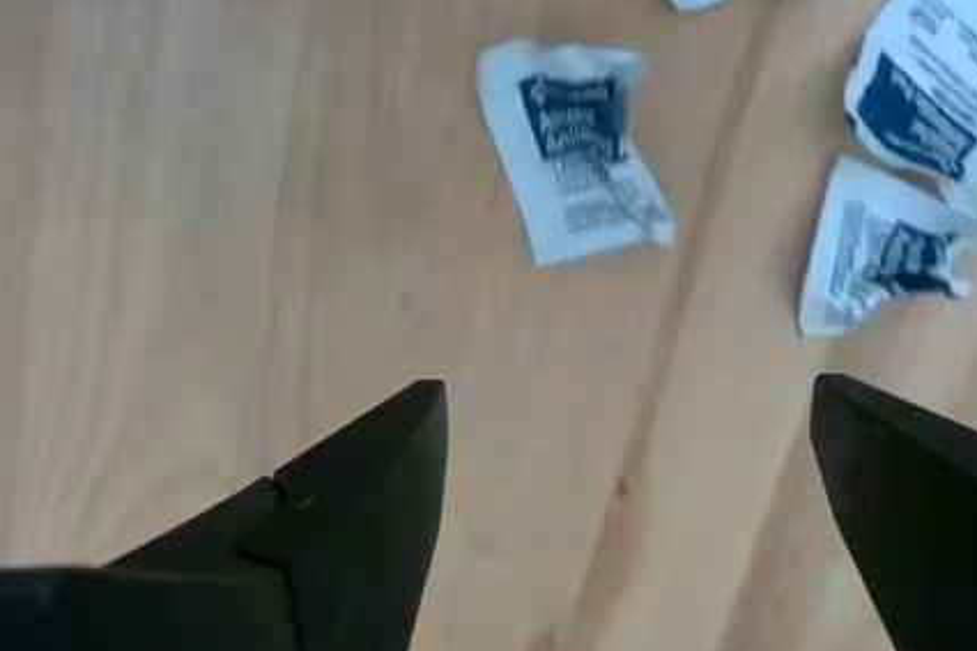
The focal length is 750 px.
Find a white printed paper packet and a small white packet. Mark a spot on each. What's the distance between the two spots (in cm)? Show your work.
White printed paper packet: pixel (895, 240), depth ≈ 18.3 cm
Small white packet: pixel (552, 88), depth ≈ 15.8 cm
Difference in the image plane ≈ 9.0 cm
Depth difference = 18.3 - 15.8 = 2.5 cm
Straight-line distance = √(difference in the image plane² + depth difference²) = √(9.0² + 2.5²) = 9.3 cm
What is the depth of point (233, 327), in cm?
16.1
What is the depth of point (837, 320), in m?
0.187
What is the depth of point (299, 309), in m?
0.163
